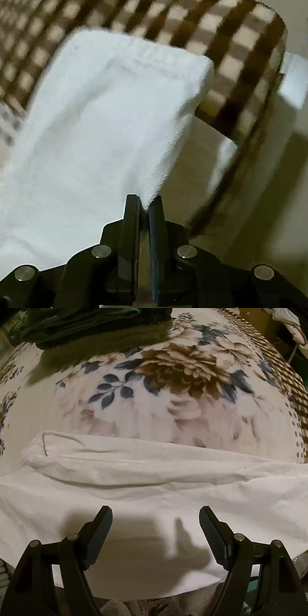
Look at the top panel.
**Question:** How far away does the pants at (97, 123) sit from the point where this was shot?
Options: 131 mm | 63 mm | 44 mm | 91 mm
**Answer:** 131 mm

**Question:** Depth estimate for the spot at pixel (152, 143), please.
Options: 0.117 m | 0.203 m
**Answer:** 0.117 m

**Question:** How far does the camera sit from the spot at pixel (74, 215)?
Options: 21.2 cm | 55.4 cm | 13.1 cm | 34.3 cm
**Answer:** 13.1 cm

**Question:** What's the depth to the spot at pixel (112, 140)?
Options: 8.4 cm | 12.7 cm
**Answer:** 12.7 cm

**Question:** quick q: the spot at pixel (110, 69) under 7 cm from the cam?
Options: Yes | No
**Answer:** No

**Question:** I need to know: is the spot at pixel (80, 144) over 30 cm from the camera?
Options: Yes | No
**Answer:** No

